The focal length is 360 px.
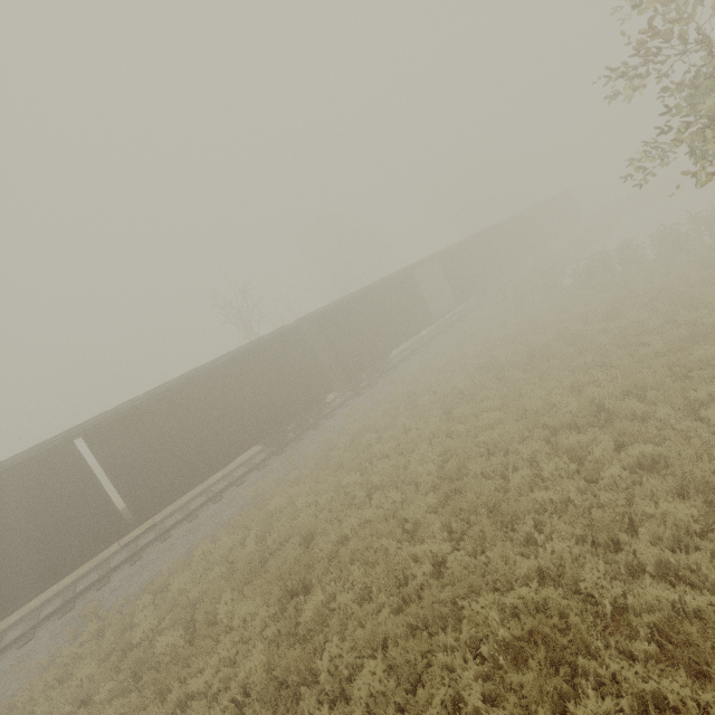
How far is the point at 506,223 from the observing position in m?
29.8

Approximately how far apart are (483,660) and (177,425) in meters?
11.8

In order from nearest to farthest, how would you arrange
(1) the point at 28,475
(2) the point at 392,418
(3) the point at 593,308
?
(1) the point at 28,475, (2) the point at 392,418, (3) the point at 593,308

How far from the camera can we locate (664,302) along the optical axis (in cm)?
1295

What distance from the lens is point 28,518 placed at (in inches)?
412

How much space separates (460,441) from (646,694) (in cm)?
611

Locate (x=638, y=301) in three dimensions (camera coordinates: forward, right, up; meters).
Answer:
(14.23, 11.19, 2.25)

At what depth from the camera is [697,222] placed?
18.0 meters

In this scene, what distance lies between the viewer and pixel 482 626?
17.1 feet

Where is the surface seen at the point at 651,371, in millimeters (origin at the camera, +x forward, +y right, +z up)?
(9203, 7578, -359)

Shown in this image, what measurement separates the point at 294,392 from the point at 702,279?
1649 centimetres

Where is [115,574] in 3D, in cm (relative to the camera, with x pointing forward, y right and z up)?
(1207, -817, -734)

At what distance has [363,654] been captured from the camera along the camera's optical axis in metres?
5.61

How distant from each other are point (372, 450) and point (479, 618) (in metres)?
7.64

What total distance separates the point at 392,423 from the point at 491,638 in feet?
29.4

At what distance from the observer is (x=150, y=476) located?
12398 millimetres

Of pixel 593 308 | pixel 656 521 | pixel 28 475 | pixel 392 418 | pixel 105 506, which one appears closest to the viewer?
pixel 656 521

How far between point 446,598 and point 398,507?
3.15 metres

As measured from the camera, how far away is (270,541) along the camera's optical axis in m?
10.3

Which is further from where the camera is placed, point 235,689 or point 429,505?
point 429,505

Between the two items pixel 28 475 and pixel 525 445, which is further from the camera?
pixel 28 475

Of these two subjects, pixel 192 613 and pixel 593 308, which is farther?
pixel 593 308
